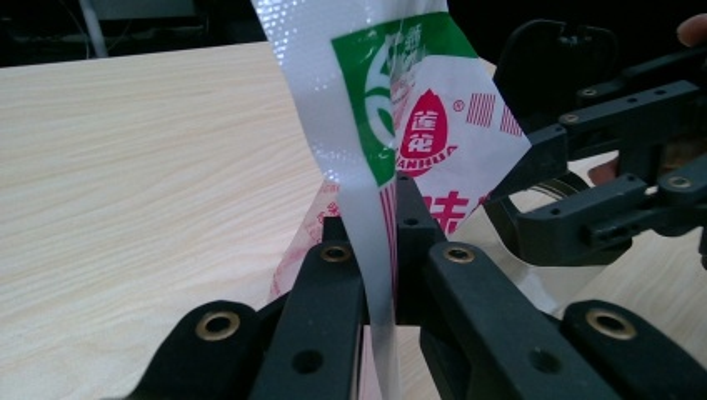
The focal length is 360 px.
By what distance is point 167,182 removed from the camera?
0.288 metres

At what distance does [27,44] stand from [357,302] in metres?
2.202

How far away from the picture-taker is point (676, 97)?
0.146 metres

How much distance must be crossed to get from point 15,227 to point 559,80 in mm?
363

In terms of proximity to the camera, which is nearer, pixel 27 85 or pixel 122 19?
pixel 27 85

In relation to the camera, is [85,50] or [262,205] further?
[85,50]

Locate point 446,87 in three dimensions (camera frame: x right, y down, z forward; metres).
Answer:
(0.033, -0.040, 0.128)

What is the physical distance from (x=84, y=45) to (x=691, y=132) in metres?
2.101

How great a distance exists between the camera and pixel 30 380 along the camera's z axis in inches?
6.95

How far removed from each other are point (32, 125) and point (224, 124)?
6.20 inches

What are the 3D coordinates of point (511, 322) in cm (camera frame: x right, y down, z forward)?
(2.4, 1.9, 5.6)

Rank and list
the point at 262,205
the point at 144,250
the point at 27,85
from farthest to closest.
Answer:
the point at 27,85 > the point at 262,205 > the point at 144,250

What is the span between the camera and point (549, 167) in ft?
0.509

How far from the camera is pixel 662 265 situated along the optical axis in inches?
12.23

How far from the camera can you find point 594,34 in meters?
0.210

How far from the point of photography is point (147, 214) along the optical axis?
0.860 ft

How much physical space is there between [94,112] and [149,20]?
1.481 m

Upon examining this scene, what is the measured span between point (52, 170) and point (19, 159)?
0.098 feet

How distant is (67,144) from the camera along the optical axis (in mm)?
301

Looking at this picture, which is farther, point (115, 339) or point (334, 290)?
point (115, 339)

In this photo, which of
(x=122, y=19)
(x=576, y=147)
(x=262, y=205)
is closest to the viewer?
(x=576, y=147)

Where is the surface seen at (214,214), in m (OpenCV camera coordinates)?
(-0.105, 0.010, 0.273)

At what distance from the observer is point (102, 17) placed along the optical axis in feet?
4.420
